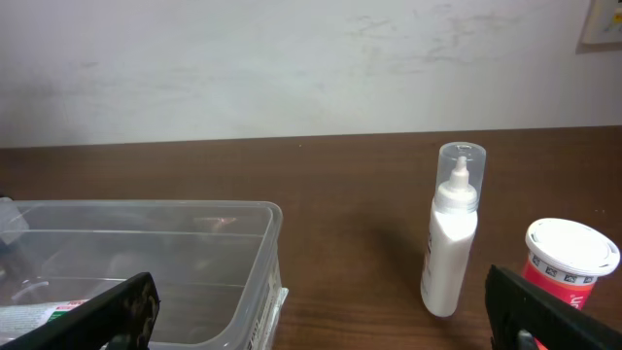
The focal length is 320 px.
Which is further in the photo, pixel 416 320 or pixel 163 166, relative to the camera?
pixel 163 166

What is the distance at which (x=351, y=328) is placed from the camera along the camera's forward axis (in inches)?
10.40

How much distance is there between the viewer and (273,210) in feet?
0.845

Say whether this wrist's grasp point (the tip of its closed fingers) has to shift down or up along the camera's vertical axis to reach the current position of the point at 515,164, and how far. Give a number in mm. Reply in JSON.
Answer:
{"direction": "up", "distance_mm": 48}

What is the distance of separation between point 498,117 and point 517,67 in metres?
0.089

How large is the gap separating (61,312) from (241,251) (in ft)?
0.503

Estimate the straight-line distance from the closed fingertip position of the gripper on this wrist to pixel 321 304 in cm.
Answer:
21.1

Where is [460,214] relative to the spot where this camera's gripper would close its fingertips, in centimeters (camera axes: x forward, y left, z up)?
(12.5, -10.7, 0.6)

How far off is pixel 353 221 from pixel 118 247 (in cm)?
26.0

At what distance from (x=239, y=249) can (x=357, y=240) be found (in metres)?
0.136

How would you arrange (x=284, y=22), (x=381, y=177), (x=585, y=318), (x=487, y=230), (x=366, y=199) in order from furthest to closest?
(x=284, y=22) > (x=381, y=177) > (x=366, y=199) > (x=487, y=230) > (x=585, y=318)

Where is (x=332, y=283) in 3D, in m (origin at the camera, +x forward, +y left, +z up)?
(0.308, -0.024, -0.107)

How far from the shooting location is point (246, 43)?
1.848 ft

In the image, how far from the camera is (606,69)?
516 mm

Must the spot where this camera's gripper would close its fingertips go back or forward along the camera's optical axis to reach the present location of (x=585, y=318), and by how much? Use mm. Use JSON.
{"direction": "back", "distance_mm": 33}

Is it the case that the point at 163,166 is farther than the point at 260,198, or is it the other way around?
the point at 163,166

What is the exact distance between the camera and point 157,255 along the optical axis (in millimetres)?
314

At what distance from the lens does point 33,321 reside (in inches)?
10.02

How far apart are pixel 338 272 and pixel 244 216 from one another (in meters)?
0.118

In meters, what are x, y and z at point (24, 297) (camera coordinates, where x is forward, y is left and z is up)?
(0.325, 0.295, -0.128)

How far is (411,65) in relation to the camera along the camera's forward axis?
55.0cm

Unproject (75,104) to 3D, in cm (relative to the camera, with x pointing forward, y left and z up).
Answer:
(66.7, 49.7, 14.8)

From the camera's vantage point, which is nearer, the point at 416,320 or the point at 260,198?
the point at 416,320

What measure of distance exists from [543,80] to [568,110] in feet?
0.256

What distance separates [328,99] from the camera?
597mm

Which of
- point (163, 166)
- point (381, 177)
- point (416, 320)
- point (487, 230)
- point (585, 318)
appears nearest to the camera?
point (585, 318)

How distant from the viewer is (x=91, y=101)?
0.658 m
